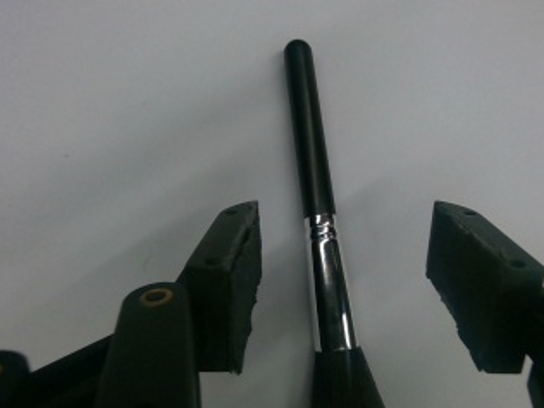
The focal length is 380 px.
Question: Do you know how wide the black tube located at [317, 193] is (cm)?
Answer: 1.0 cm.

